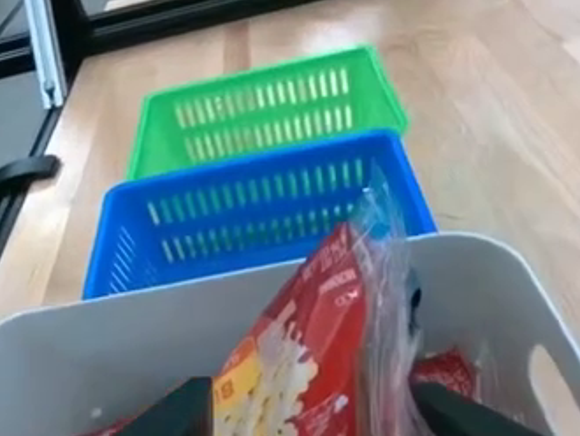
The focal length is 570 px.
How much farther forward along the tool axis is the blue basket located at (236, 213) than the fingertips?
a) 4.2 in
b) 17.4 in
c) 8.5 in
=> c) 8.5 in
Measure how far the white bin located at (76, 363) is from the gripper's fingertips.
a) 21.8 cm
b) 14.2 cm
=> b) 14.2 cm
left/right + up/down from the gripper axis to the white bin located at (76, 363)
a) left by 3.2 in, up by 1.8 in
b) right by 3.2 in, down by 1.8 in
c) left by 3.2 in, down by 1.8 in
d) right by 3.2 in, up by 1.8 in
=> c) left by 3.2 in, down by 1.8 in
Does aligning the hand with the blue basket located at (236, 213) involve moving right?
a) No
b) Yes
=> a) No
